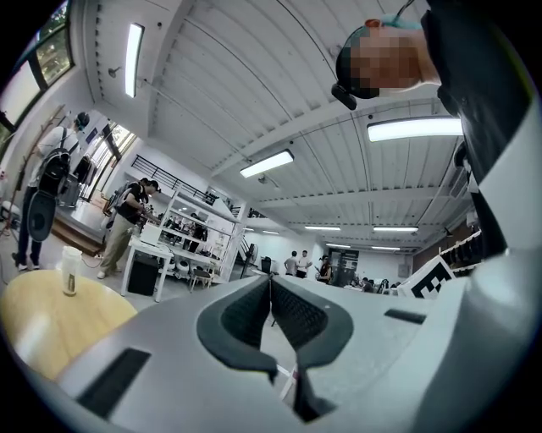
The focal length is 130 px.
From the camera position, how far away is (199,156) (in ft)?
9.40

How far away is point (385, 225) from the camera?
10.925ft

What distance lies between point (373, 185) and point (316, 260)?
3.82 metres

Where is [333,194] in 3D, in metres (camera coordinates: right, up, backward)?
(1.545, 0.445, -2.856)

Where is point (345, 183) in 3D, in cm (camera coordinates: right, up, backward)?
(161.7, 62.0, -240.7)

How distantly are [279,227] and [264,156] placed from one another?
3319 millimetres

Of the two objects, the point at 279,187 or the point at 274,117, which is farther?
the point at 279,187

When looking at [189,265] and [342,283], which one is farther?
[342,283]

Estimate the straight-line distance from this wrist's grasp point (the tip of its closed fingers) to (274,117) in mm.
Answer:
1994

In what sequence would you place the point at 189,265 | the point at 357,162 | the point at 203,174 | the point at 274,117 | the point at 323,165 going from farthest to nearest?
the point at 203,174, the point at 189,265, the point at 323,165, the point at 357,162, the point at 274,117

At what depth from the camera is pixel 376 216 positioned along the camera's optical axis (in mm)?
3105

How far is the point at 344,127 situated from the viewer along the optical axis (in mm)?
1360

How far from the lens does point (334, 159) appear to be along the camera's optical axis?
1.94 metres

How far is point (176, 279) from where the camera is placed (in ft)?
7.36

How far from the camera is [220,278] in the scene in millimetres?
3199

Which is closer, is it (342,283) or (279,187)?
(279,187)

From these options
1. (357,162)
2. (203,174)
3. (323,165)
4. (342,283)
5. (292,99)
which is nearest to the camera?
(292,99)

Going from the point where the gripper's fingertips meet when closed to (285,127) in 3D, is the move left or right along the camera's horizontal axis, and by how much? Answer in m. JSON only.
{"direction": "right", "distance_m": 0.226}

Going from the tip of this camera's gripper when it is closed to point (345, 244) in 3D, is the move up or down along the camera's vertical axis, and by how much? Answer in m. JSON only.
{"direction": "down", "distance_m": 1.292}

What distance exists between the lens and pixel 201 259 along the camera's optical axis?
8.954 feet

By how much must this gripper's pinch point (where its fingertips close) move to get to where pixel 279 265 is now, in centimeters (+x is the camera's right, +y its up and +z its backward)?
(45.0, -226.3, -534.0)

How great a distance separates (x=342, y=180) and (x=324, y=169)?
0.48 meters

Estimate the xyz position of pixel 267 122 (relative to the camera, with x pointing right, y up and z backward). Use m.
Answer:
(-0.023, 1.337, -1.634)

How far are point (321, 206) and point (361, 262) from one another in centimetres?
368.8

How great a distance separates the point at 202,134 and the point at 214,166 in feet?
3.48

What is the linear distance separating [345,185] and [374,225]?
243.9cm

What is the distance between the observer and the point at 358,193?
96.44 inches
